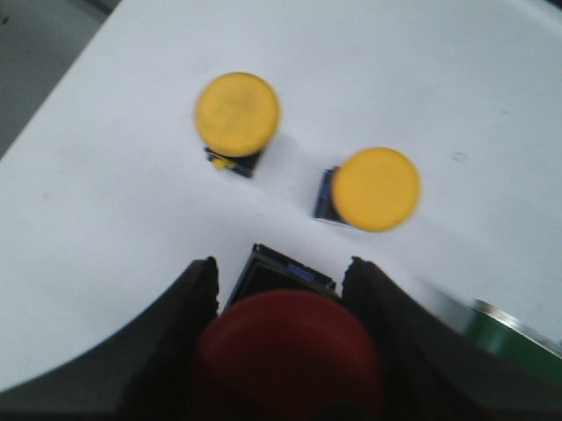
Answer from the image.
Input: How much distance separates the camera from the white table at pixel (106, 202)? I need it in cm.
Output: Looks like 25.4 centimetres.
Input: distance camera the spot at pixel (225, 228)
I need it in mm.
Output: 256 millimetres or so.
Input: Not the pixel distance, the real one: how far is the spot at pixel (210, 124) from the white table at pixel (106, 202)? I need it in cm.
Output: I'd say 10.5 centimetres.
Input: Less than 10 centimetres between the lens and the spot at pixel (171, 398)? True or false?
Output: true
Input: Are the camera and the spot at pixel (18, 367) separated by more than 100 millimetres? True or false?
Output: true
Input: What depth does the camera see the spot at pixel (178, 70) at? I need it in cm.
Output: Close to 26.5 centimetres.
